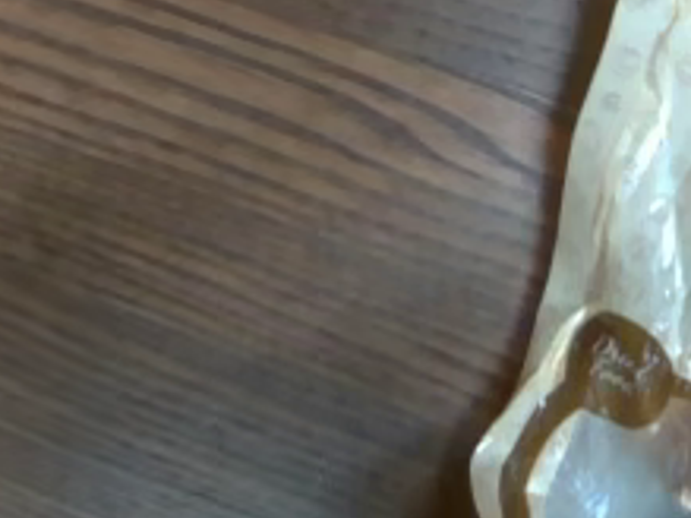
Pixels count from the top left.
As the crow flies, the surface at (x=93, y=216) to the surface at (x=414, y=238) is 7 cm.
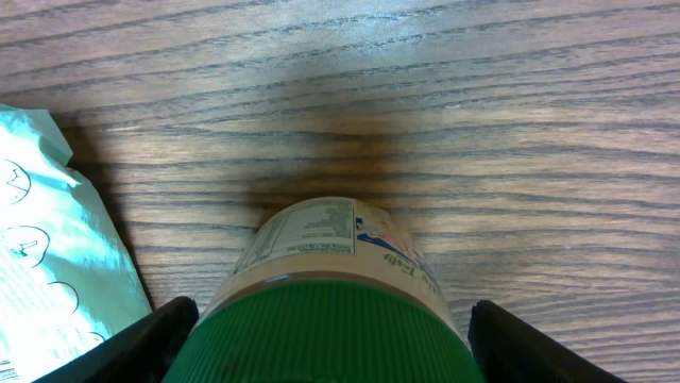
As the crow flies, the surface at (x=29, y=119) to the surface at (x=600, y=356) is 22 cm.
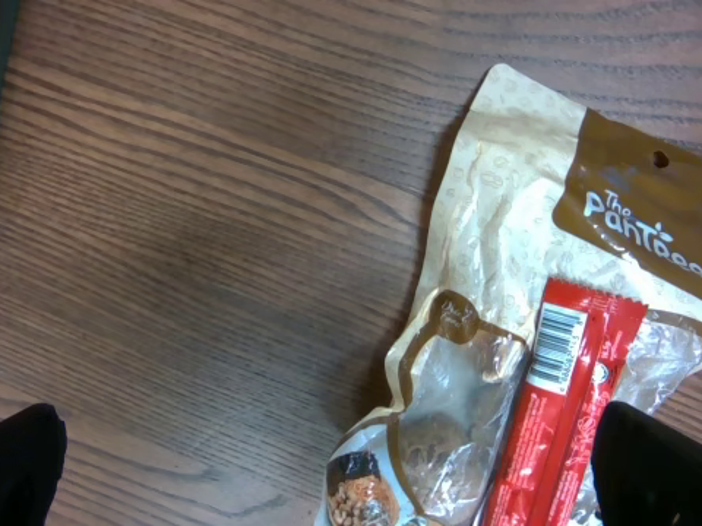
As the crow flies, the surface at (x=81, y=174) to the surface at (x=179, y=322) is 9 cm.
